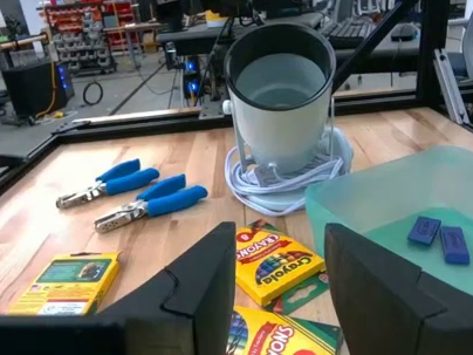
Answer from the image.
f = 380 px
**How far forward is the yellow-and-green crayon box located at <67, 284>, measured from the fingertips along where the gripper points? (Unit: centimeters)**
18.6 cm

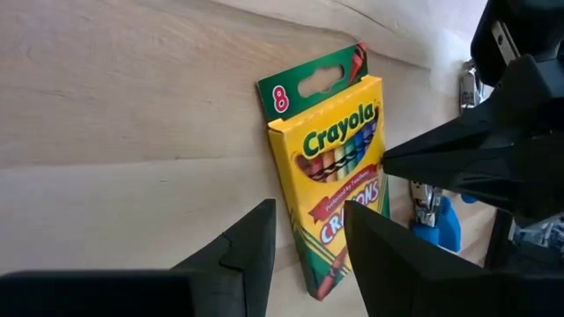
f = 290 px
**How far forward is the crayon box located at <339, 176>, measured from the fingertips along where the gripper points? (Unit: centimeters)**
3.0 cm

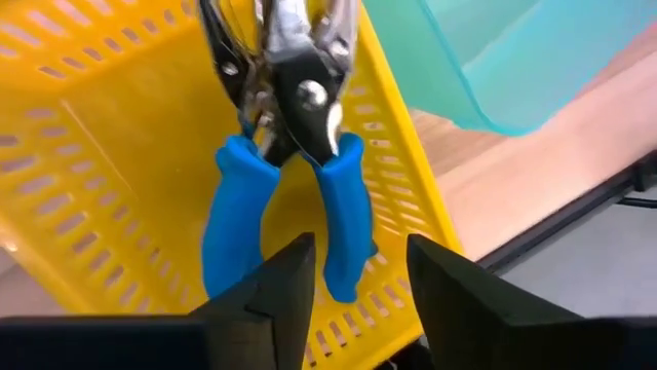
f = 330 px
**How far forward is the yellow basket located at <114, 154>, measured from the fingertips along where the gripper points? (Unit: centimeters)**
3.7 cm

